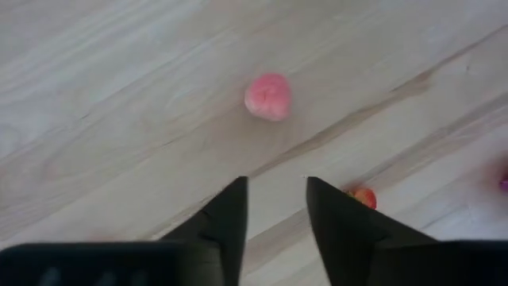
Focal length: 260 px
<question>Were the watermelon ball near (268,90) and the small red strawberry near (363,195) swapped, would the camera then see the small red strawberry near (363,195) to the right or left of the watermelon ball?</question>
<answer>Left</answer>
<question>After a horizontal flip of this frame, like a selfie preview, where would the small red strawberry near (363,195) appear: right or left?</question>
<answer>Left</answer>
